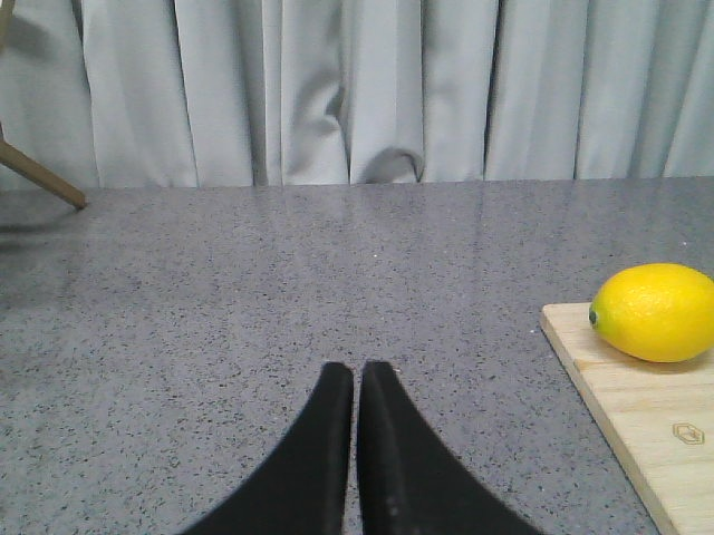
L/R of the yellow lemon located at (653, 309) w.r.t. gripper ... Right.
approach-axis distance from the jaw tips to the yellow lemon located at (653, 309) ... 21.0 cm.
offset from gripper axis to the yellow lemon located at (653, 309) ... 18.8 cm to the right and 8.7 cm down.
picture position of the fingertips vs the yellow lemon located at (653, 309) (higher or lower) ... Lower.
